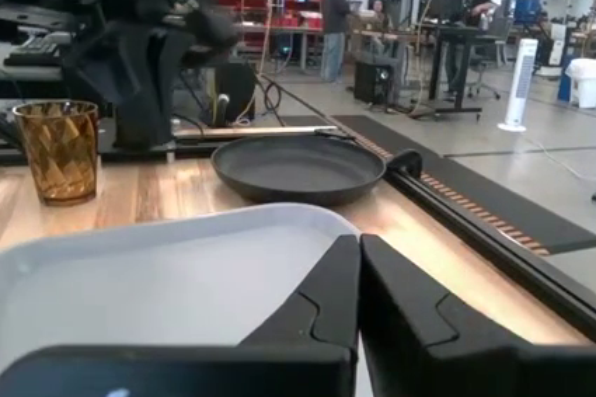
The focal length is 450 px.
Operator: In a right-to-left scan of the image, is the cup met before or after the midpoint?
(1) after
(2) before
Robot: 1
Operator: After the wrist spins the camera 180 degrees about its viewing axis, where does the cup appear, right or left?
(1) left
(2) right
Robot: 2
